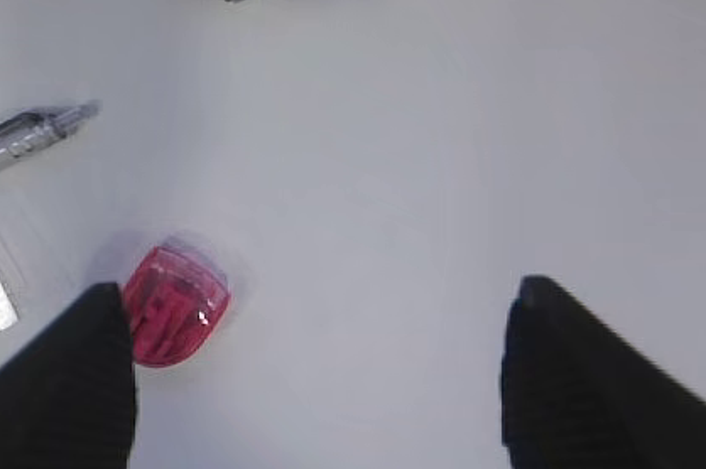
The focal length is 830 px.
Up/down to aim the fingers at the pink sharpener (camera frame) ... Down.
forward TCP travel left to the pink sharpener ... 0.16 m.
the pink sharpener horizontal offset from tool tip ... 0.05 m left.
